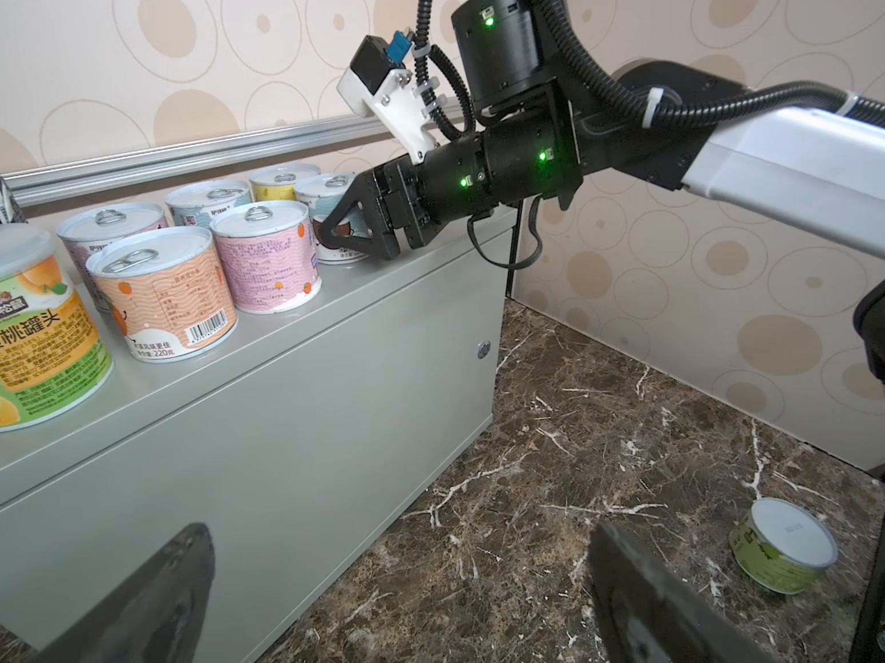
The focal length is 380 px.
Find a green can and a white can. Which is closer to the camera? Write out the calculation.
Green can: pixel (781, 543), depth: about 42.5 cm
White can: pixel (96, 227), depth: about 30.1 cm
Compare the depths: 30.1 < 42.5
Closer to the camera: white can
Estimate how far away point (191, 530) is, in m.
0.087
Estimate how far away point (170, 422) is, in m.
0.251
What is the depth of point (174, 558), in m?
0.079
